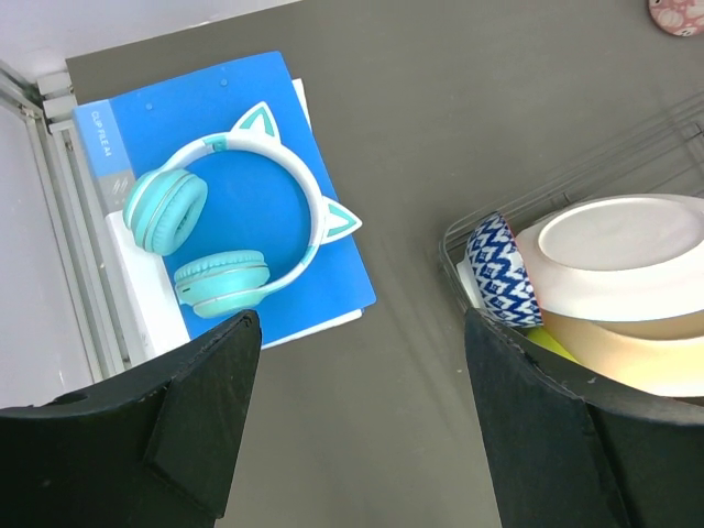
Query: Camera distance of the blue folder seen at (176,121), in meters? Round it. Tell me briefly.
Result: Measured from the camera, the blue folder seen at (176,121) is 0.48 m away.
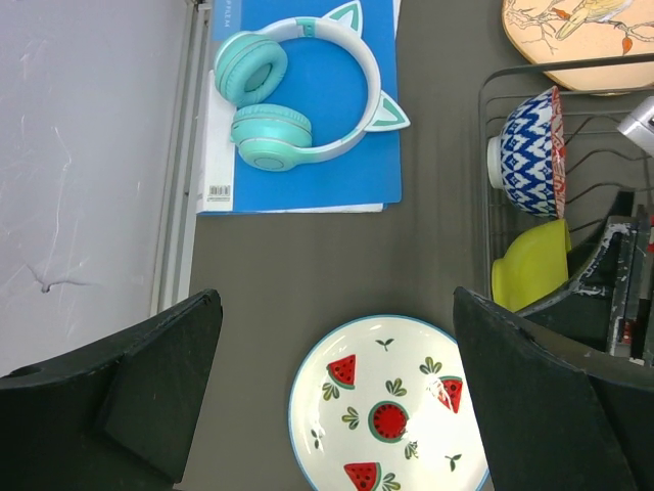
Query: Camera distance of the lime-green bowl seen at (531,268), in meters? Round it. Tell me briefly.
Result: Measured from the camera, the lime-green bowl seen at (531,268) is 0.31 m away.
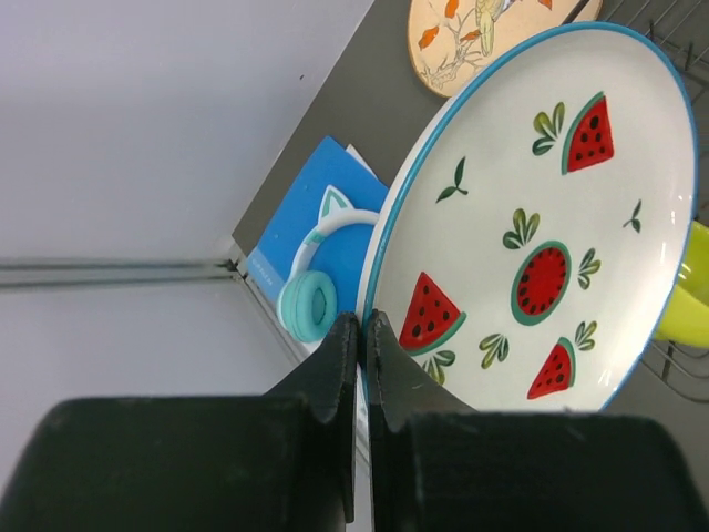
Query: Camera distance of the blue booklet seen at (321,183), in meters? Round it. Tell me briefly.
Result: Measured from the camera, the blue booklet seen at (321,183) is 0.59 m away.
